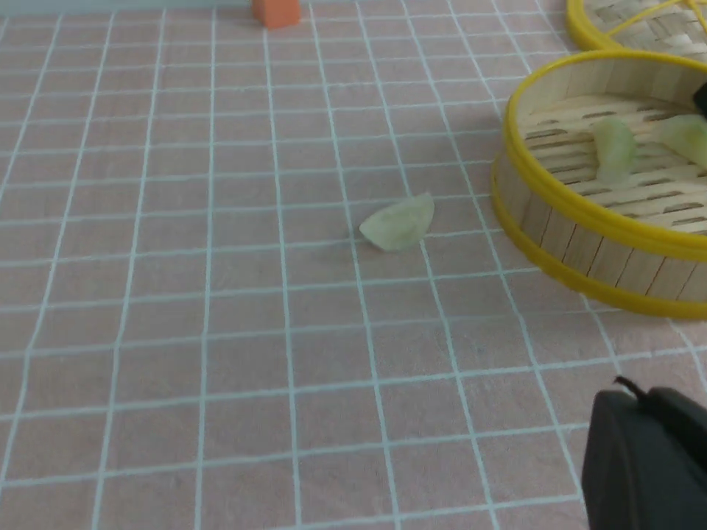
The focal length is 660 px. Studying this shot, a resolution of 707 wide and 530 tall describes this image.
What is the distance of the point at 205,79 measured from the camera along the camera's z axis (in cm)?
59.0

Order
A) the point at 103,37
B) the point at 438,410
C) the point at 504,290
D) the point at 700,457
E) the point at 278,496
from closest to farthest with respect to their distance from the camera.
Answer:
1. the point at 700,457
2. the point at 278,496
3. the point at 438,410
4. the point at 504,290
5. the point at 103,37

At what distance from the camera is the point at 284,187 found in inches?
19.53

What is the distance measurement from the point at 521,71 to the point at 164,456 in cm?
45.5

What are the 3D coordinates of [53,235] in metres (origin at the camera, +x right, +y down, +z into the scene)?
(-0.201, -0.020, 0.457)

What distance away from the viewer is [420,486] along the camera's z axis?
33.8 cm

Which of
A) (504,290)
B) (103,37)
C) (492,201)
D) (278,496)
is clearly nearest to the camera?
(278,496)

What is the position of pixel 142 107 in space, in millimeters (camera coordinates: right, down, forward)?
(-174, -131, 562)

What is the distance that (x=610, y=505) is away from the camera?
10.0 centimetres

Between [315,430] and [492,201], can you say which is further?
[492,201]

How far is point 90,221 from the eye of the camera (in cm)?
46.7

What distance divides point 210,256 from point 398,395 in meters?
0.16

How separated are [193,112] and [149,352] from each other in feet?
0.80

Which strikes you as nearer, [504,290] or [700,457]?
[700,457]

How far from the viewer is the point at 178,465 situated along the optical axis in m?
0.34

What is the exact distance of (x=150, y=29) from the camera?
2.128ft

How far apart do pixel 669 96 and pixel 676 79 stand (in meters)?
0.01

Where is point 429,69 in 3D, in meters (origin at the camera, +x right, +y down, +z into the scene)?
(0.070, -0.178, 0.607)

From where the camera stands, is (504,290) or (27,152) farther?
(27,152)

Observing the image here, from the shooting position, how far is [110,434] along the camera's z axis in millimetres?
355

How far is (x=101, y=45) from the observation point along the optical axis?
62.7cm

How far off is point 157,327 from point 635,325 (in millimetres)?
294

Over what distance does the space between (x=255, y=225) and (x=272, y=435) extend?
0.539ft
